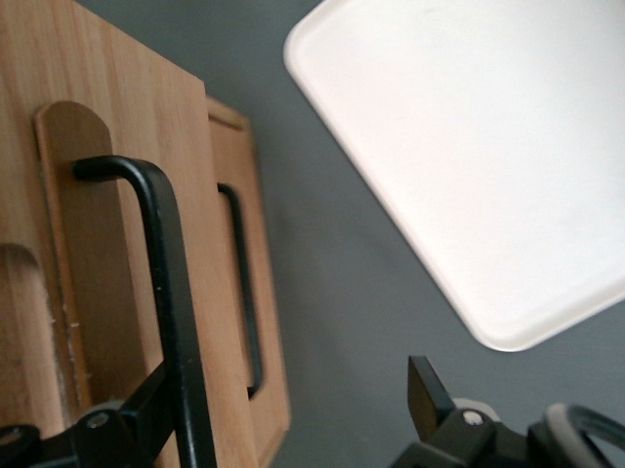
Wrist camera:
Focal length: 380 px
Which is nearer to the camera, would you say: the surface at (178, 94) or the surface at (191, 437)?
the surface at (191, 437)
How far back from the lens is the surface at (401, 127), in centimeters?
around 36.9 cm
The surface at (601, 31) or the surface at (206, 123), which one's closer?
the surface at (206, 123)
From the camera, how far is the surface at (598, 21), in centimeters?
around 32.2 cm
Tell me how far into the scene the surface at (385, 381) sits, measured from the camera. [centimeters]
around 40.1 cm
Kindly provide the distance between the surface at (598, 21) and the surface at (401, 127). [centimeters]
around 18.3 cm
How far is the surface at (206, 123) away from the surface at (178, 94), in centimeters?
around 2.8 cm
